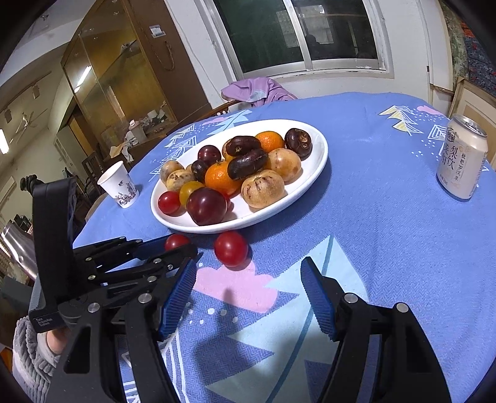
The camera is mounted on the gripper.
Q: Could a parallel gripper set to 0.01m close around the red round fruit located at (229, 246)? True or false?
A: False.
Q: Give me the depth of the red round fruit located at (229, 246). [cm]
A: 16.1cm.
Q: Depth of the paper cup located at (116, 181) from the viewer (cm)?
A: 30.7cm.
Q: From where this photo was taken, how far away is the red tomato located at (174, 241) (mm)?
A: 182mm.
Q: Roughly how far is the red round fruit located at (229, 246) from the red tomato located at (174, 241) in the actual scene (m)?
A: 0.062m.
